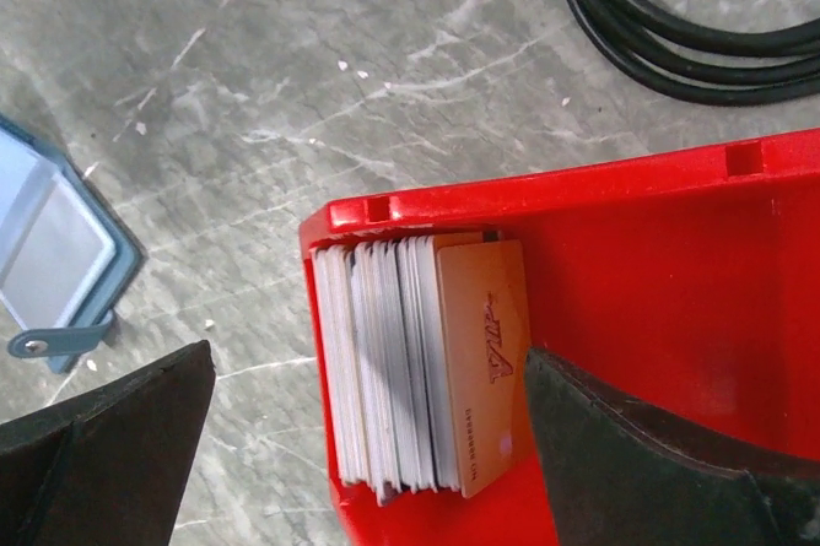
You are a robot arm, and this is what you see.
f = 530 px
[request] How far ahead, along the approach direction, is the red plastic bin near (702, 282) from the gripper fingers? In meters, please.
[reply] 0.044 m
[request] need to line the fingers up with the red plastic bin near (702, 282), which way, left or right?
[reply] right
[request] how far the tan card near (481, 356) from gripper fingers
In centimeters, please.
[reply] 5.5 cm
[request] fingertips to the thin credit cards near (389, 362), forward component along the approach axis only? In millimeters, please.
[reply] 16 mm
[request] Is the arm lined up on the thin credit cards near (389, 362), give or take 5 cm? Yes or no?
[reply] yes
